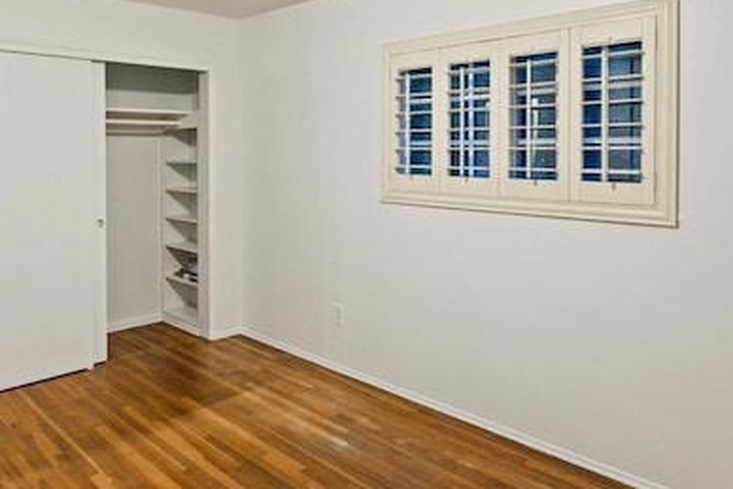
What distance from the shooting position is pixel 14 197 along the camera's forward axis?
3.63 metres

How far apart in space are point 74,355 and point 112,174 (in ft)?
5.34

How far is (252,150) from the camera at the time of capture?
476cm

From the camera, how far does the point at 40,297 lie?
3812 millimetres

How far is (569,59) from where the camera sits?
9.74 feet

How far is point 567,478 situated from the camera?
2.95 metres

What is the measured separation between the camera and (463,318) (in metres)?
3.52

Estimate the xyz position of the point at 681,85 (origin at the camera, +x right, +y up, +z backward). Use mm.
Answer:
(1268, 649, -2670)

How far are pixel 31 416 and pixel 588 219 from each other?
3.10m

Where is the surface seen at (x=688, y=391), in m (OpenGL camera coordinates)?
(1.32, -0.61, -2.76)

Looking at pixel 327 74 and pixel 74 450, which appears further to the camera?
pixel 327 74

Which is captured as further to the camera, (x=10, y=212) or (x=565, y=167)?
(x=10, y=212)

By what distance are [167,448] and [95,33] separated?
8.77 feet

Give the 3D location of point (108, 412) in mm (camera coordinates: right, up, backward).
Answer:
(-1468, -955, -3435)

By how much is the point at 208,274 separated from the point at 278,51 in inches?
69.7

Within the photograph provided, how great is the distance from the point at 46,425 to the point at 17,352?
74cm

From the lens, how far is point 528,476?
2948mm

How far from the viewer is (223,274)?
192 inches

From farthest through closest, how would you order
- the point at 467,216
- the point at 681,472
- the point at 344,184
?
the point at 344,184 > the point at 467,216 > the point at 681,472

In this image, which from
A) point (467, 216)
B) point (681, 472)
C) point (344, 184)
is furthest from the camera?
point (344, 184)

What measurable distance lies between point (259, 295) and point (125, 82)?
198 centimetres

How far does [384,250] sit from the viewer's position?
389 cm

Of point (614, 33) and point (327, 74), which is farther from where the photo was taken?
point (327, 74)
